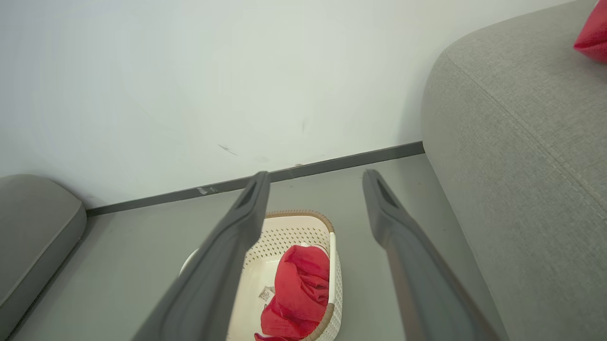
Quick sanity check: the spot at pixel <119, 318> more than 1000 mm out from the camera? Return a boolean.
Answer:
false
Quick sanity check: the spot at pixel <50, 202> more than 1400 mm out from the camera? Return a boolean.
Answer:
false
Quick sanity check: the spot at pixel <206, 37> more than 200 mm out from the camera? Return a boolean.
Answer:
true
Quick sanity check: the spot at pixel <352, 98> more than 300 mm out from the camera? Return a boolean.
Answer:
true
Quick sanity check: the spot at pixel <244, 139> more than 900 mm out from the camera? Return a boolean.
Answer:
false
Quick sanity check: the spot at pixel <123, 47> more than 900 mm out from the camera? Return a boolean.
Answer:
false
